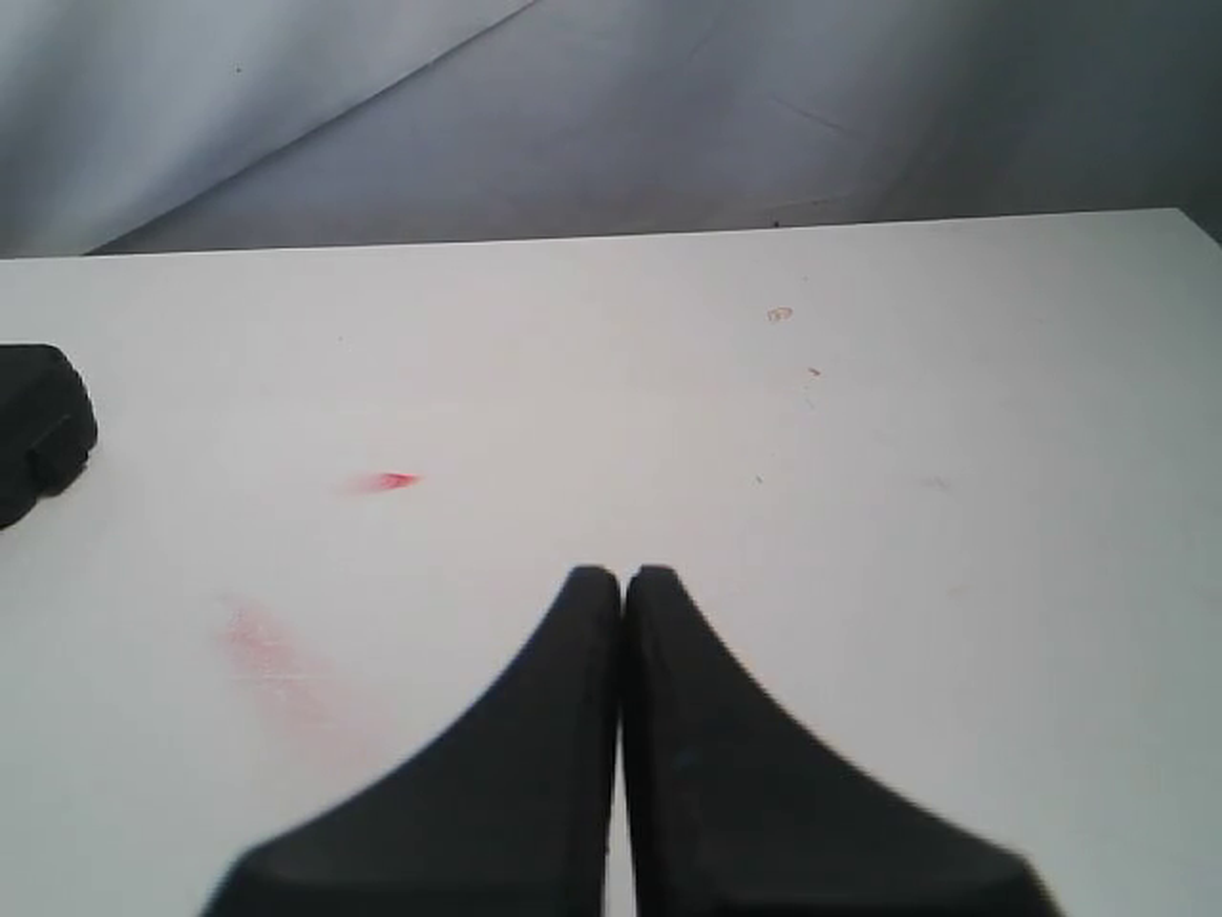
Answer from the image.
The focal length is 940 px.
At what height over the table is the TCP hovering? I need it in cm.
18.1 cm
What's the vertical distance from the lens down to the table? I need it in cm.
27.7 cm
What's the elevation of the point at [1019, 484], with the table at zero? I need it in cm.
0.0 cm
